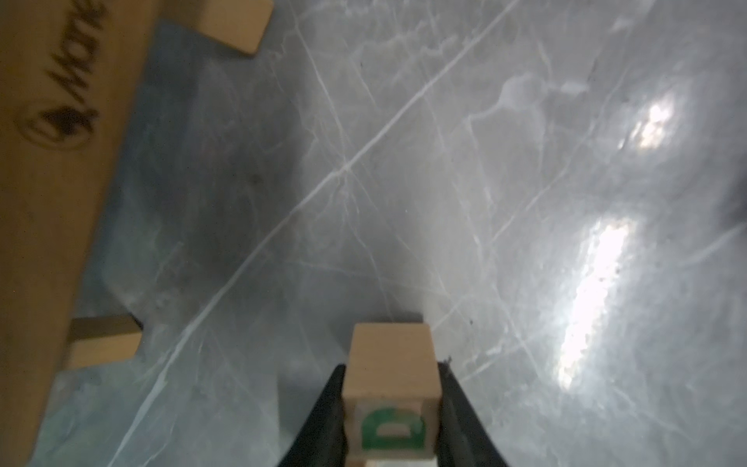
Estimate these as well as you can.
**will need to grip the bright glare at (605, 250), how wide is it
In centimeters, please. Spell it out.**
One centimetre

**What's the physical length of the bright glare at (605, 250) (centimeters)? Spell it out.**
Six centimetres

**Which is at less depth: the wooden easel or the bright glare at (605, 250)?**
The wooden easel

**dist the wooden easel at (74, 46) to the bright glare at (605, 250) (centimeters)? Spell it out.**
Fifteen centimetres

